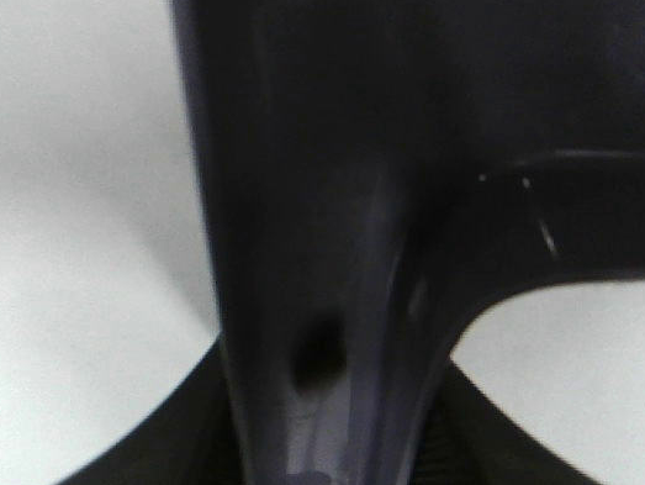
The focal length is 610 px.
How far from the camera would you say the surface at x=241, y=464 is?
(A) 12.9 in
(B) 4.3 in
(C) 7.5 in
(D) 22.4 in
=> B
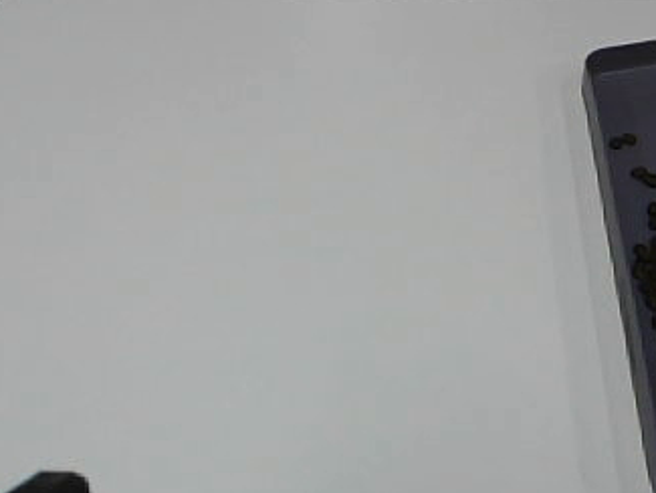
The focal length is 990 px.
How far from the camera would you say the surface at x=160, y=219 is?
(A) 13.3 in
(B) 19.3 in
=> B
